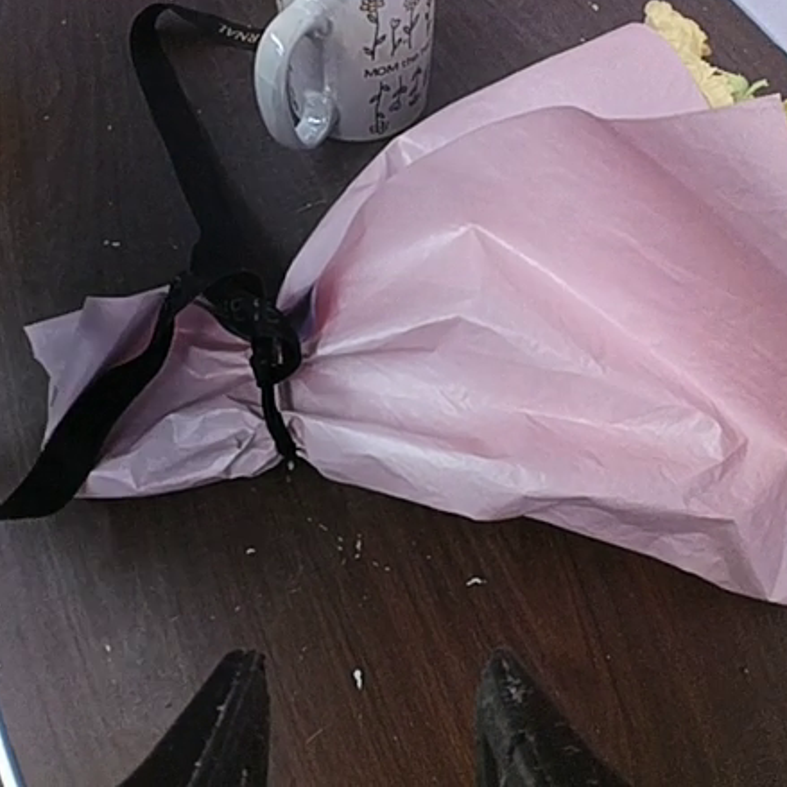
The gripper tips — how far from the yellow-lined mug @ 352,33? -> 11.0 inches.
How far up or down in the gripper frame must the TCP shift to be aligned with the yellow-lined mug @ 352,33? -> Up 4.8 inches.
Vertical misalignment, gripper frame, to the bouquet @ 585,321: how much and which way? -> Up 0.3 inches.
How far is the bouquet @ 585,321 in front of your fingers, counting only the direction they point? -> 5.9 inches.
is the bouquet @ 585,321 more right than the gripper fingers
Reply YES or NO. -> YES.
